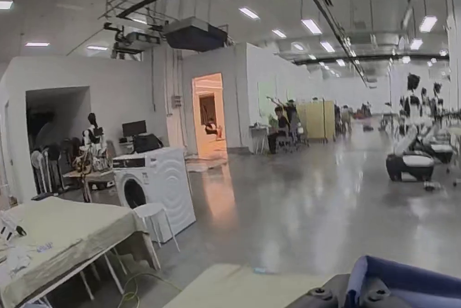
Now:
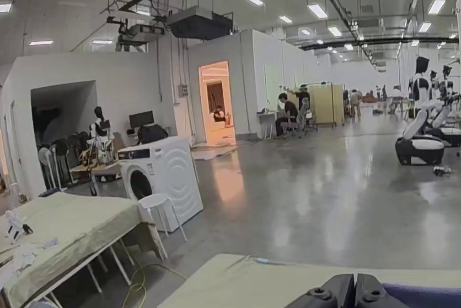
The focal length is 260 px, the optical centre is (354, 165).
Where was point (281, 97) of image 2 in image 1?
[276, 110]
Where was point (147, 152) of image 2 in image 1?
[142, 161]
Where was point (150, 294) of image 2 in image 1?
[143, 303]
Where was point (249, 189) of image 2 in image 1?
[240, 202]
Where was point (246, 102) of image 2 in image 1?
[238, 116]
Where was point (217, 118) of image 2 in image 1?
[209, 130]
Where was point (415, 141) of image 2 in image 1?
[405, 157]
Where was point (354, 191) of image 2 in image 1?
[345, 205]
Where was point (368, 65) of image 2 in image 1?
[360, 82]
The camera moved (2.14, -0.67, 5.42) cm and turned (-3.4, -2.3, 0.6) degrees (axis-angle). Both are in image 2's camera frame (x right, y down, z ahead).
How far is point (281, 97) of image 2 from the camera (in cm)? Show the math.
In image 1: (276, 110)
Lens distortion: small
With the camera's turn undone = (276, 110) rotated by (3.4, 2.3, -0.6) degrees = (286, 95)
Parallax in x = 286 - 281 = 5 px, too small to triangulate
Depth by eye ≈ 704.2 cm
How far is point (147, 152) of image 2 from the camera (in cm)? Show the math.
In image 1: (142, 161)
Lens distortion: too large to triangulate
Depth by eye ≈ 183.0 cm
